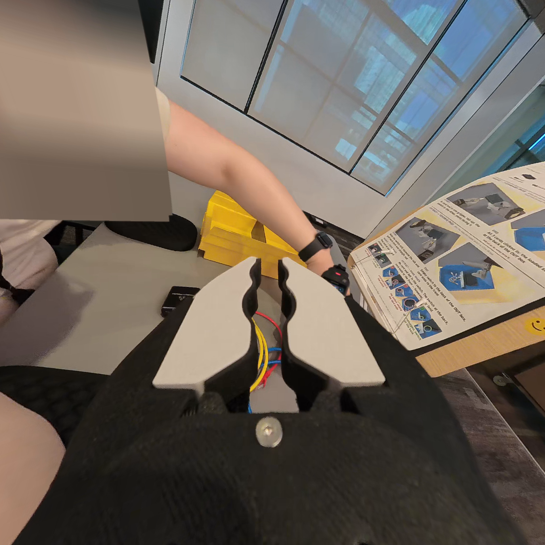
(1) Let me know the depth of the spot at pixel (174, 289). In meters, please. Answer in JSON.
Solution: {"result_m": 0.409}
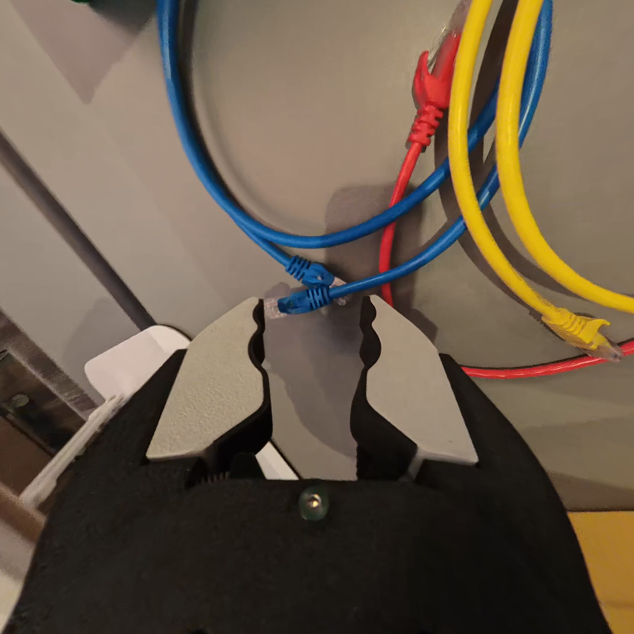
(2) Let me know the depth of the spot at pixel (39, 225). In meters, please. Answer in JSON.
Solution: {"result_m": 0.199}
